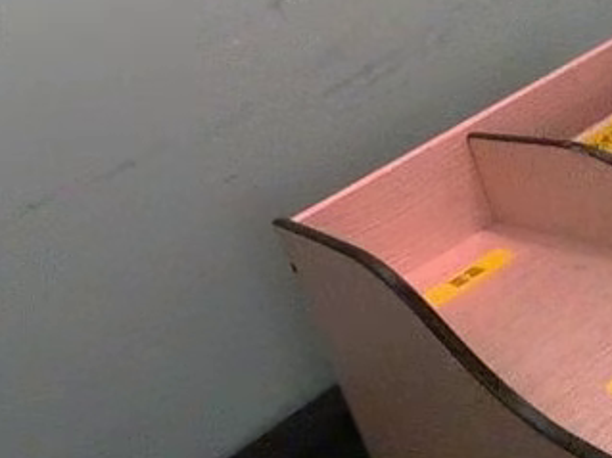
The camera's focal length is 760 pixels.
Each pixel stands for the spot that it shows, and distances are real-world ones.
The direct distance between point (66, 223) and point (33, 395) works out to 3.7 inches.
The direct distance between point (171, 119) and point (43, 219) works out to 3.2 inches.
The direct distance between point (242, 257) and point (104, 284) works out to 3.1 inches.
